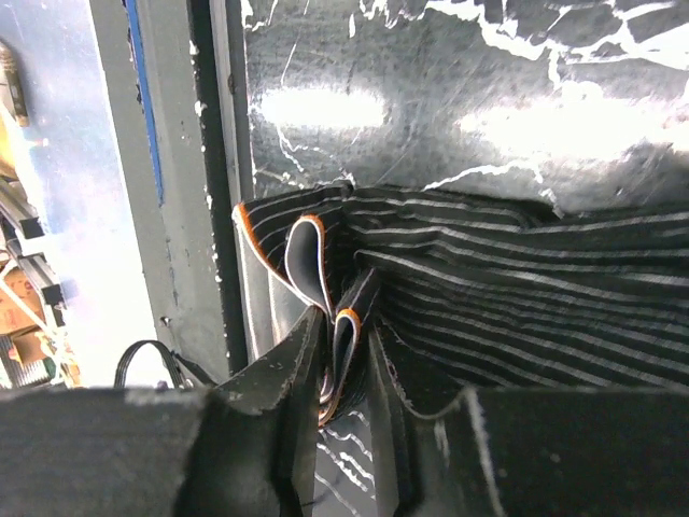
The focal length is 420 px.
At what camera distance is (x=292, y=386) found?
0.271 ft

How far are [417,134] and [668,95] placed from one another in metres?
0.065

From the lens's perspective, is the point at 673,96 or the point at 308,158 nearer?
the point at 673,96

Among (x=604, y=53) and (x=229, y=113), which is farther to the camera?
(x=229, y=113)

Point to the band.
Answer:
(307, 264)

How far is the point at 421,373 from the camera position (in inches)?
3.44

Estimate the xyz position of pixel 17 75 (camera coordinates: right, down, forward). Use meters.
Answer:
(-0.357, -0.202, 0.450)

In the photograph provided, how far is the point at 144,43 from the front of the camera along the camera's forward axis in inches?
9.23

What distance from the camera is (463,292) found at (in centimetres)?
12.6

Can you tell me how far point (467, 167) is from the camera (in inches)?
4.91

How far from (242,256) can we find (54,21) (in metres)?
0.260

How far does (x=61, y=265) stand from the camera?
0.590 meters

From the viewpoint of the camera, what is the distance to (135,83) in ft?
0.837

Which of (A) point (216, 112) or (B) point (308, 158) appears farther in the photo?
(A) point (216, 112)

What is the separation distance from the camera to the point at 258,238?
14.1 cm

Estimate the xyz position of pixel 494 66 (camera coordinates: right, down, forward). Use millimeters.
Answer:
(39, -52, 111)

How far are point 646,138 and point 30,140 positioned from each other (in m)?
0.614

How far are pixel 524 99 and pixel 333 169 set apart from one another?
0.076 metres
